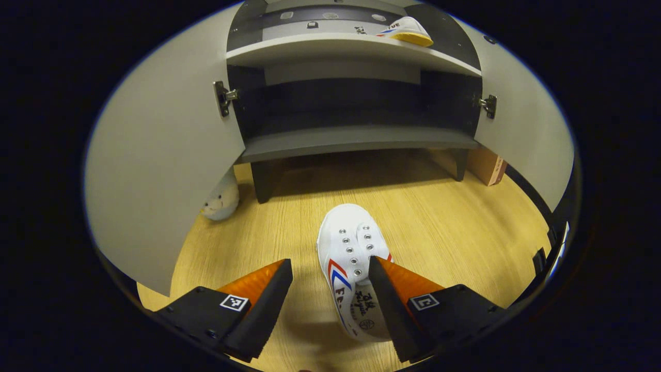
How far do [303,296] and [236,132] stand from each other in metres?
0.29

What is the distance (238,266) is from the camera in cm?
19.7

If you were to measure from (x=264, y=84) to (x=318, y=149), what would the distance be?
30.8 centimetres

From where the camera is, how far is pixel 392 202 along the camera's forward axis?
0.29 metres

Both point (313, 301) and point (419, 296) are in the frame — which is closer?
point (419, 296)

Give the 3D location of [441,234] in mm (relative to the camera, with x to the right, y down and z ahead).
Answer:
(184, 91, 221)

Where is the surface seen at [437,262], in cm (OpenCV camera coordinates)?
(15.7, 12.7, 18.3)

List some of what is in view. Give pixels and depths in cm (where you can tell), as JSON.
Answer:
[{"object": "shoe cabinet", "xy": [356, 139], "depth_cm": 25.1}, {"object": "white shoe", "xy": [351, 258]}, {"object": "small white plush toy", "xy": [222, 199]}, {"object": "cardboard box", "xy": [488, 166]}]

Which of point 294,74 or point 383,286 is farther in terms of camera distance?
point 294,74

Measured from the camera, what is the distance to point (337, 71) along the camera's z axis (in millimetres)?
350

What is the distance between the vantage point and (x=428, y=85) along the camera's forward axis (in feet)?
1.11

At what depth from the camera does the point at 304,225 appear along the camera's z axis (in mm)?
264

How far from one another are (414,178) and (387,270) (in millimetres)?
285

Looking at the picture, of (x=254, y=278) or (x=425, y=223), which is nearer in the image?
(x=254, y=278)

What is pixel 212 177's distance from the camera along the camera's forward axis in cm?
16.5

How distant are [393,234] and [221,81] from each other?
0.36m

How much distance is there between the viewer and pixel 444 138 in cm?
25.3

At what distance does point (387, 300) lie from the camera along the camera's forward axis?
0.08m
